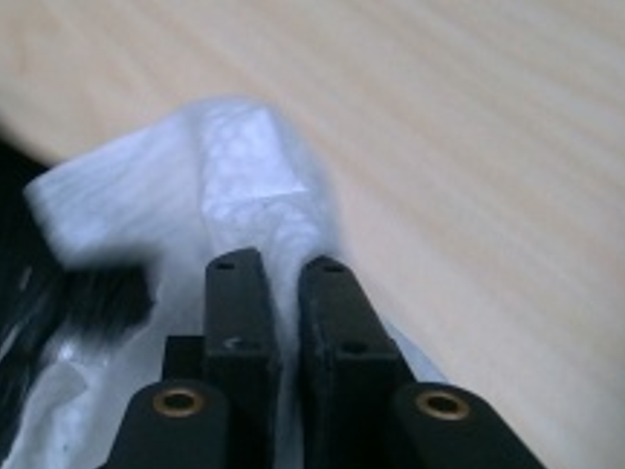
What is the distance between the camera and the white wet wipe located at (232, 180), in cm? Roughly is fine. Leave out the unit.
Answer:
11
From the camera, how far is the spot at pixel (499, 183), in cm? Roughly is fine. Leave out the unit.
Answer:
20
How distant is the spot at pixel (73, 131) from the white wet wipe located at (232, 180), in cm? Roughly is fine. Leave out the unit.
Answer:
11
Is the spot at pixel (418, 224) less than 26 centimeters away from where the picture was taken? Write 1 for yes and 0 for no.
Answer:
1
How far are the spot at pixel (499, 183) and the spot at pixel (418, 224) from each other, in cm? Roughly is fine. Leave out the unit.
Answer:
3
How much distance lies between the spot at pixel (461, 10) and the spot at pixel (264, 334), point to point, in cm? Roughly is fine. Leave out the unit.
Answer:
20
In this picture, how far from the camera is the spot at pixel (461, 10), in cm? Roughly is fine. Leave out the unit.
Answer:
24
